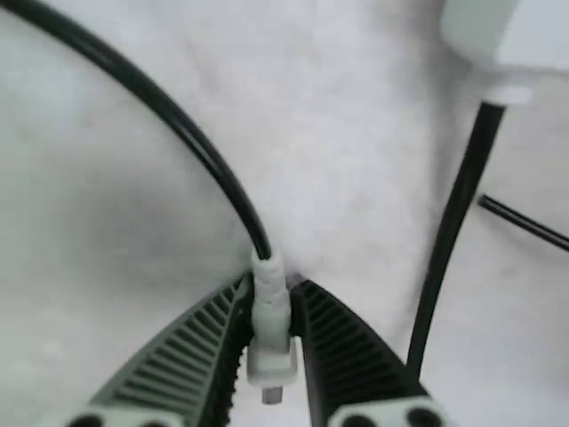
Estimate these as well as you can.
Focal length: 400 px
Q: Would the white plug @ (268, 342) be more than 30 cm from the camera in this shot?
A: Nope.
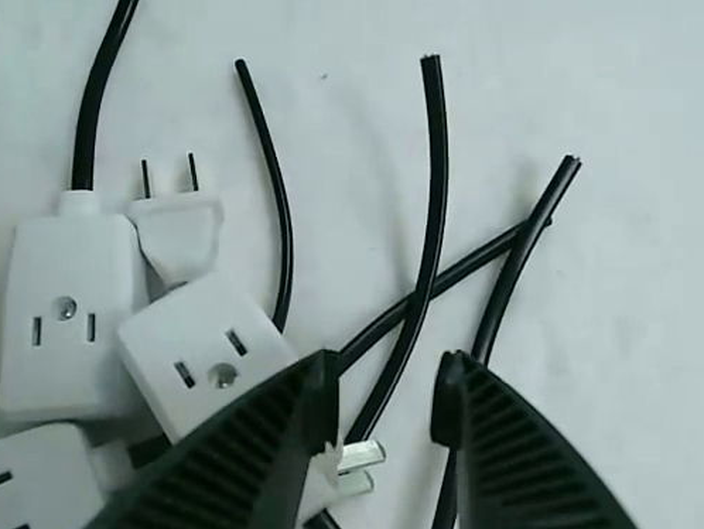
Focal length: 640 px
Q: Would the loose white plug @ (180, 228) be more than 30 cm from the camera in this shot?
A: Nope.
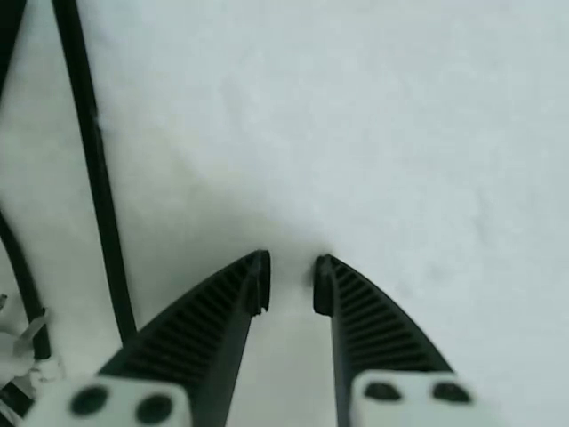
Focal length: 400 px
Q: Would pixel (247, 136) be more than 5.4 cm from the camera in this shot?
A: Yep.
